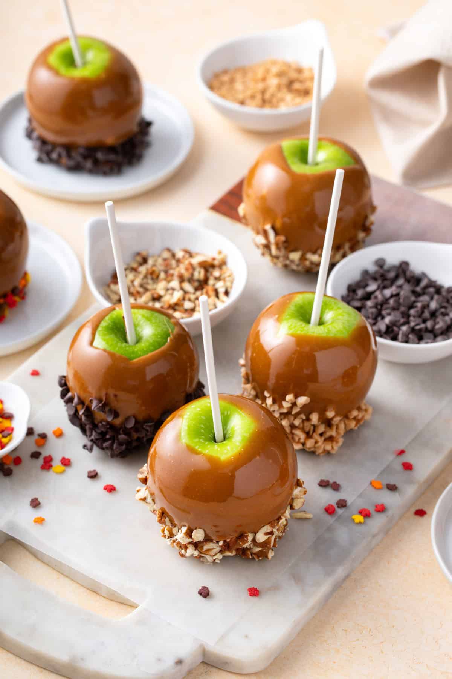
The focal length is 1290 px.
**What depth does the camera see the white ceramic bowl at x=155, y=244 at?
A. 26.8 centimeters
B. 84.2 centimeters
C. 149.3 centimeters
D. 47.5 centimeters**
B

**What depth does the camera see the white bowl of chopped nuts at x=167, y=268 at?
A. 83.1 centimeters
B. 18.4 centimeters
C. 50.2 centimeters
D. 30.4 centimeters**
A

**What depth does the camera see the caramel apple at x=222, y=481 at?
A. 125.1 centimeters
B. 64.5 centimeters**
B

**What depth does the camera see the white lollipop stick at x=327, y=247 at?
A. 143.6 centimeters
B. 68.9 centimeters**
B

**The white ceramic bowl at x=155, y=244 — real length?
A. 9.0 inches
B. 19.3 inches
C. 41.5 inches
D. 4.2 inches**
D

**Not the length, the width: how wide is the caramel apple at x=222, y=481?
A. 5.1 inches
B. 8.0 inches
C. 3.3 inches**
C

